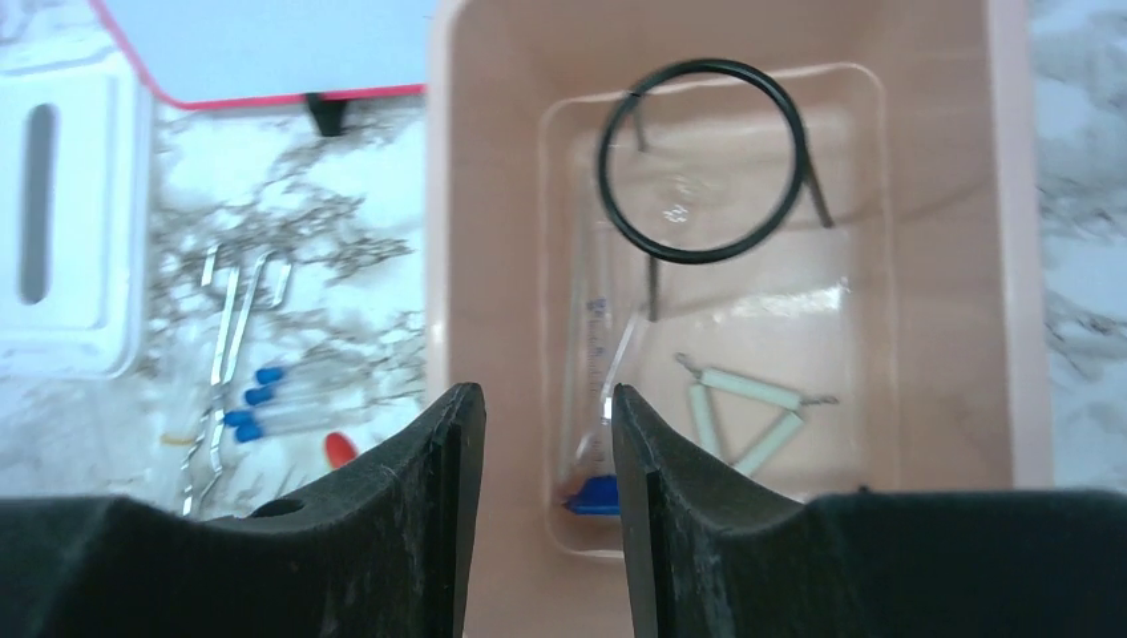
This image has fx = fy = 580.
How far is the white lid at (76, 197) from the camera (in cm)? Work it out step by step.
Actual span ≈ 26.5 cm
Edges: (76, 63), (76, 376)
Span in pixels = 376 − 63 = 313 px
Depth = focal length × actual span / span in pixels = 580 × 26.5 / 313 = 49.1 cm
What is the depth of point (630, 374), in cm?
35.0
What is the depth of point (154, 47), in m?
0.406
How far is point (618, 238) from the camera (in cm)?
35.7
